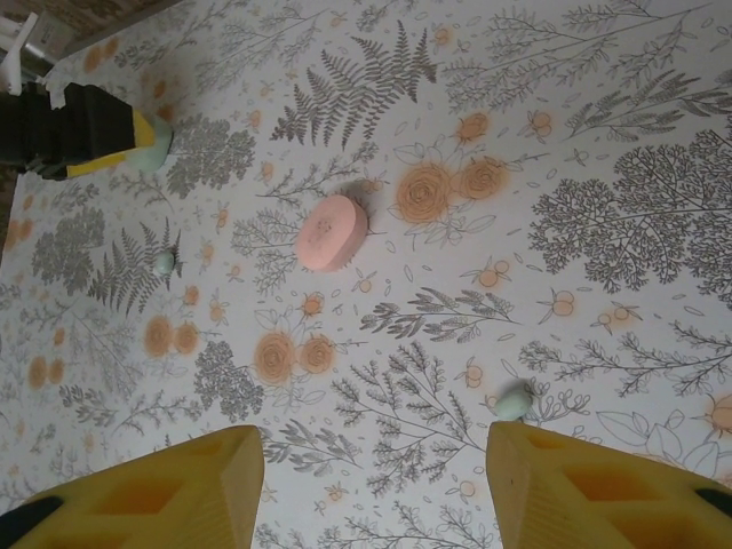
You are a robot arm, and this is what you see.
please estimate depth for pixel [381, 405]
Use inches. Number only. 12.1
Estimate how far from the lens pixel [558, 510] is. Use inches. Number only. 2.4
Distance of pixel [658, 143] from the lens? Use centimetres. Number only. 25.2
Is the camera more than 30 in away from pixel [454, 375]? No.
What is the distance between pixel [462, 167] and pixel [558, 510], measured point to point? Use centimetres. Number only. 27.0
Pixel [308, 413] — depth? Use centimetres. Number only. 33.3
